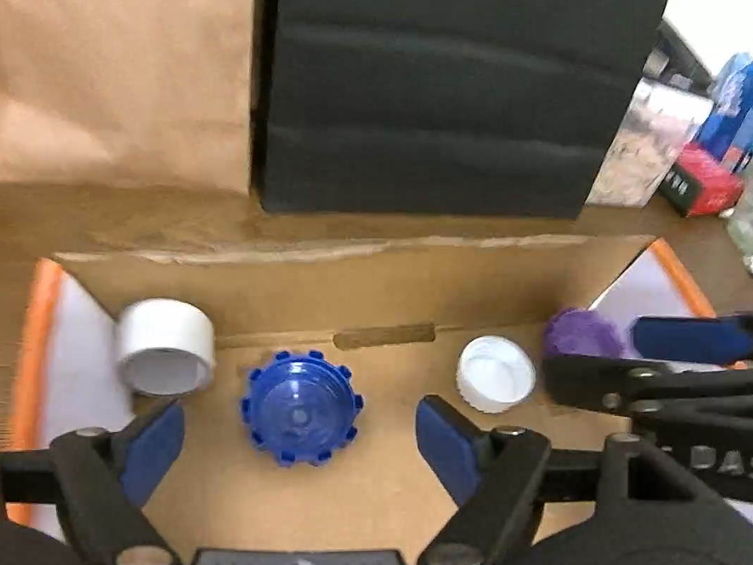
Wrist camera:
Q1. To widen the gap between the white cap at (495, 370) and the blue ridged lid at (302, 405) by nudging only the blue ridged lid, which side of the blue ridged lid do you touch, left or right, in the camera's view?
a) left b) right
A1. b) right

Q2. If the robot pushed the blue ridged lid sideways toward the white cap at (495, 370), would it push to the left or right, as seen by the camera?
a) left b) right
A2. b) right

